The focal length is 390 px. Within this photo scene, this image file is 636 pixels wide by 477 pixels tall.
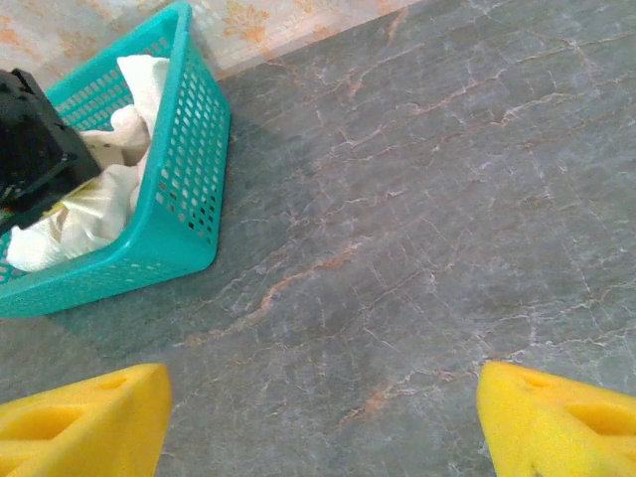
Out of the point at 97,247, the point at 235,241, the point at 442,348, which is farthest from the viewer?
the point at 235,241

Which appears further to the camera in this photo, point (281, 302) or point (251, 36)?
point (251, 36)

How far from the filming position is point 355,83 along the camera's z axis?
35.0 cm

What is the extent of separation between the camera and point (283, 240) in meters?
0.316

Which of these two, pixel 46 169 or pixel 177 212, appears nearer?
pixel 46 169

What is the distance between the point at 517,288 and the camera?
217mm

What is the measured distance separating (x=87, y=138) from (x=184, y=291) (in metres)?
0.147

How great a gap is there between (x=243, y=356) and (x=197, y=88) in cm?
23.2

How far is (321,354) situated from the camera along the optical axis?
25.9 centimetres

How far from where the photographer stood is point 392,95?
12.70 inches

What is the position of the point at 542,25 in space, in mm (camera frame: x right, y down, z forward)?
(160, -153, 279)

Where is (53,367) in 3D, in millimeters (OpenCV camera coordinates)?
(-281, 138, 401)

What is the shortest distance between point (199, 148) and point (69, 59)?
12.31 inches

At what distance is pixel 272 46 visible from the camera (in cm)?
43.8

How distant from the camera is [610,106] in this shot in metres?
0.232

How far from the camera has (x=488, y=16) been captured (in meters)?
0.307

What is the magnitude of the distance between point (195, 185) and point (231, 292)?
9.2cm
